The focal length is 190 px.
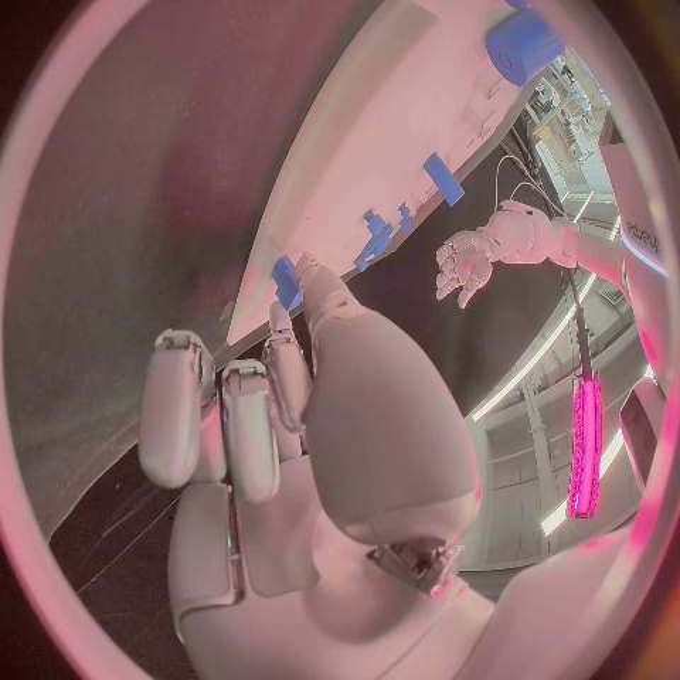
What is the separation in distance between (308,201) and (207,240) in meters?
0.046

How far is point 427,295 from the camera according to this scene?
3.234 ft

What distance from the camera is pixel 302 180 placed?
0.224 ft

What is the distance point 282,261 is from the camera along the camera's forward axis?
4.64 inches

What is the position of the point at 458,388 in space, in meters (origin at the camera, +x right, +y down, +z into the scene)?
(0.837, 0.263, 1.110)

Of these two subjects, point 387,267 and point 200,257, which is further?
point 387,267

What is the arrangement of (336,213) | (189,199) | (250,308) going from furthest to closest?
(250,308) → (336,213) → (189,199)

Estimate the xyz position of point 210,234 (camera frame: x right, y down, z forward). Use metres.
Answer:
(-0.052, -0.036, 0.067)

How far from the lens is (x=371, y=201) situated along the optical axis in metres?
0.123

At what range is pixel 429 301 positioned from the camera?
39.09 inches

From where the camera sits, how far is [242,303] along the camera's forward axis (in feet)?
0.442

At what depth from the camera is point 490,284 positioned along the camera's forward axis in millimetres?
888

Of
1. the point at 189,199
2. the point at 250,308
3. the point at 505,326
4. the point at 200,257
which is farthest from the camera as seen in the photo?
the point at 505,326

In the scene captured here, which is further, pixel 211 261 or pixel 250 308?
pixel 250 308

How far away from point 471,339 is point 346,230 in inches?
48.04

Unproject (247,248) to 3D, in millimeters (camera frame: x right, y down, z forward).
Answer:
(-47, -40, 94)

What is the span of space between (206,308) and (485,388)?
1.529 metres

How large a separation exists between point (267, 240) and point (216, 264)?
28mm

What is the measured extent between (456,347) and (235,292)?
48.94 inches

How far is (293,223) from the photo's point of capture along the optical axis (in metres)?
0.080

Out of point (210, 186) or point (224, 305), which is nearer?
point (210, 186)

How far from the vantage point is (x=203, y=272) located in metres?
0.080

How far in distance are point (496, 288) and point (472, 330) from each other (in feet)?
0.866
